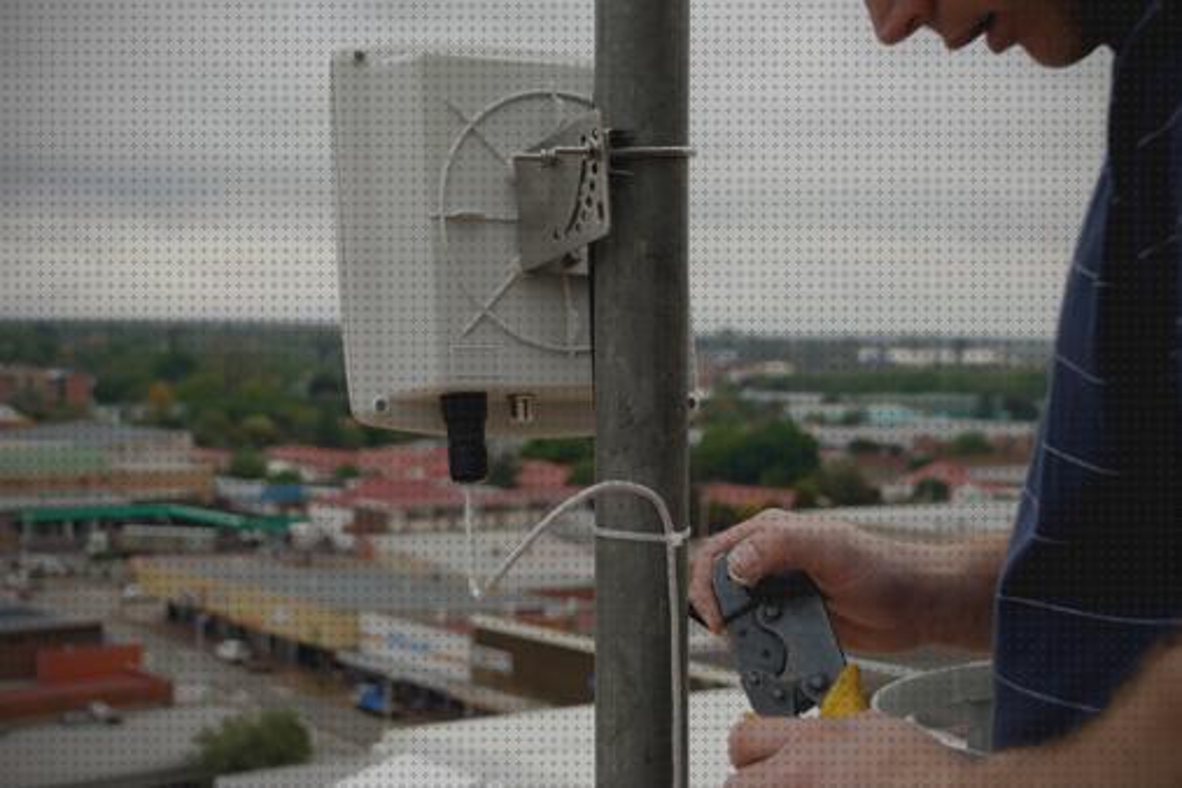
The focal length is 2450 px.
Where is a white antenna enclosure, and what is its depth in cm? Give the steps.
Position in the image: (453, 241)
Endpoints: (425, 54), (490, 432)
Apparent size = √((490 - 425)² + (432 - 54)²) = 384 px
Actual size ≈ 28.7 cm
Depth = focal length × actual size / apparent size = 2450 × 28.7 / 384 = 183.1 cm
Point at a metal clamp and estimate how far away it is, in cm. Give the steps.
Position in the image: (572, 190)
Endpoints: (521, 264), (618, 131)
Apparent size = √((618 - 521)² + (264 - 131)²) = 165 px
Actual size ≈ 11.9 cm
Depth = focal length × actual size / apparent size = 2450 × 11.9 / 165 = 176.7 cm
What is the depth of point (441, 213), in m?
1.800
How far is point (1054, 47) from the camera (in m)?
1.491
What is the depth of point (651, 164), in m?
1.735
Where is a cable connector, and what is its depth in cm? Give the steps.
Position in the image: (465, 434)
Endpoints: (462, 392), (469, 483)
Apparent size = √((469 - 462)² + (483 - 392)²) = 91 px
Actual size ≈ 7.0 cm
Depth = focal length × actual size / apparent size = 2450 × 7.0 / 91 = 188.5 cm
